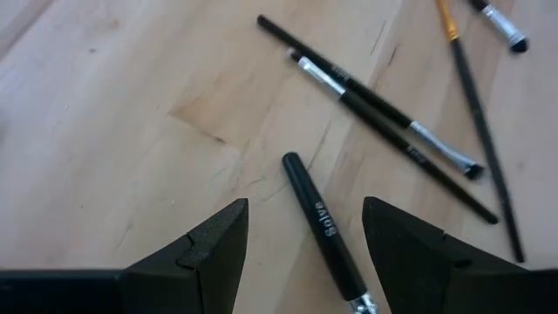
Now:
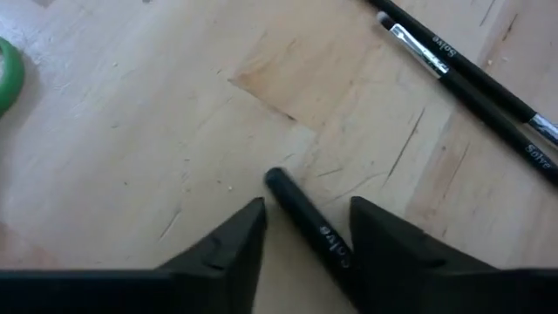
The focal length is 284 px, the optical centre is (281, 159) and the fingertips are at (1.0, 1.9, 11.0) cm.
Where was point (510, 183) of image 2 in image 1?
[398, 177]
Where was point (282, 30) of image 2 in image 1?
[211, 68]
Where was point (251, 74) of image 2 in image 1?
[186, 107]
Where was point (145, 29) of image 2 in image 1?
[92, 75]
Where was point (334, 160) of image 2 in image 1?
[257, 172]
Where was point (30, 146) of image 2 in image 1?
out of view
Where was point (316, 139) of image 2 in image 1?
[242, 155]
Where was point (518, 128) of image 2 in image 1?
[401, 133]
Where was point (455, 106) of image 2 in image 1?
[353, 120]
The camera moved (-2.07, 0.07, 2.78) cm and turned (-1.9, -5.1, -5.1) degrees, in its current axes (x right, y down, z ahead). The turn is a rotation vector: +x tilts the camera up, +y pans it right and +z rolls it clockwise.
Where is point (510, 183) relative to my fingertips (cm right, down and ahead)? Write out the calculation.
In image 1: (398, 177)
Lens distortion: small
Without the rotation = (398, 177) rotated by (1.9, 5.1, 5.1) degrees = (427, 180)
Parallax in x = 427 - 510 = -83 px
Pixels from centre = 427 - 281 = 146 px
Depth = (focal length * move right - pixels from centre * move ahead) / parallax = (284 * (-2.07) - 146 * 2.78) / (-83) = (-587.88 - 405.88) / (-83) = -993.76 / (-83) = 12.0 cm
Right of the camera = (x - centre x) * depth / focal length = (510 - 281) * 12.0 / 284 = 9.7 cm
Down from the camera = (y - centre y) * depth / focal length = (183 - 159) * 12.0 / 284 = 1.0 cm
Offset = (right, down, depth) - fingertips = (9.7, 1.0, 12.0) - (1.0, 1.9, 11.0) = (8.7, -0.9, 1.0) cm
Would the fingertips close on that exact spot? no
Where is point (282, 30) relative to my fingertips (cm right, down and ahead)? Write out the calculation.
In image 1: (211, 68)
Lens distortion: small
Without the rotation = (211, 68) rotated by (1.9, 5.1, 5.1) degrees = (245, 54)
Parallax in x = 245 - 282 = -37 px
Pixels from centre = 245 - 281 = -36 px
Depth = (focal length * move right - pixels from centre * move ahead) / parallax = (284 * (-2.07) - (-36) * 2.78) / (-37) = (-587.88 - (-100.08)) / (-37) = -487.8 / (-37) = 13.2 cm
Right of the camera = (x - centre x) * depth / focal length = (282 - 281) * 13.2 / 284 = 0.0 cm
Down from the camera = (y - centre y) * depth / focal length = (30 - 159) * 13.2 / 284 = -6.0 cm
Offset = (right, down, depth) - fingertips = (0.0, -6.0, 13.2) - (1.0, 1.9, 11.0) = (-1.0, -7.9, 2.2) cm
Would the fingertips close on that exact spot? no
